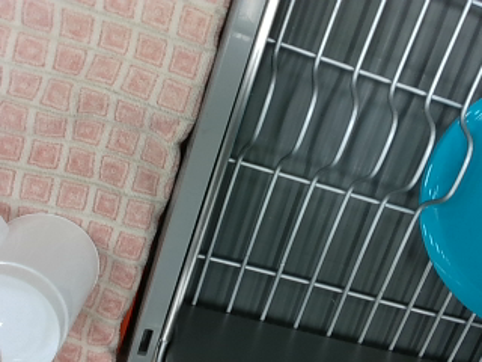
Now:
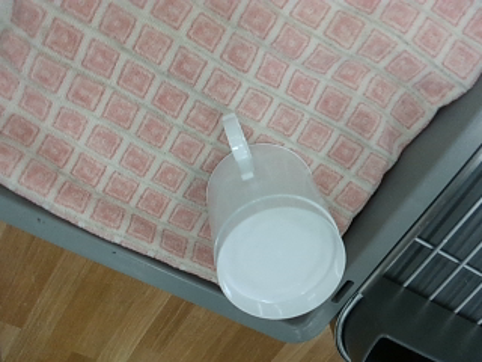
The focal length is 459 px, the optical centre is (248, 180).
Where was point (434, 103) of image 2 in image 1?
[169, 140]
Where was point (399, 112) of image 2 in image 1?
[150, 155]
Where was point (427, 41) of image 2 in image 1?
[136, 87]
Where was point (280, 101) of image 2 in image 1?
[24, 172]
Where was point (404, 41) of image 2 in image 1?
[113, 92]
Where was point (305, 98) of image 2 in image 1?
[51, 164]
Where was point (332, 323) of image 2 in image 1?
out of view
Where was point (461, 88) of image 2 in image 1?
[186, 120]
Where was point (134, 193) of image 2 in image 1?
out of view
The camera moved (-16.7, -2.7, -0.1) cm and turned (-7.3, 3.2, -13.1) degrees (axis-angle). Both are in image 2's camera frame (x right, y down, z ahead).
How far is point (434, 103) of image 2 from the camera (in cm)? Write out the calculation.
In image 1: (169, 140)
Lens distortion: small
Without the rotation = (169, 140) rotated by (7.3, -3.2, 13.1) degrees = (159, 59)
Disparity in x = 159 − 434 = -275 px
Pixels from centre = 159 − 248 = -89 px
Depth = (focal length × move right − pixels from centre × move ahead) / disparity = (459 × (-16.7) − (-89) × (-0.1)) / (-275) = (-7665.3 − 8.9) / (-275) = -7674.2 / (-275) = 27.9 cm
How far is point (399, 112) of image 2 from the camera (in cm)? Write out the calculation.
In image 1: (150, 155)
Lens distortion: small
Without the rotation = (150, 155) rotated by (7.3, -3.2, 13.1) degrees = (136, 70)
Disparity in x = 136 − 399 = -263 px
Pixels from centre = 136 − 248 = -112 px
Depth = (focal length × move right − pixels from centre × move ahead) / disparity = (459 × (-16.7) − (-112) × (-0.1)) / (-263) = (-7665.3 − 11.2) / (-263) = -7676.5 / (-263) = 29.2 cm
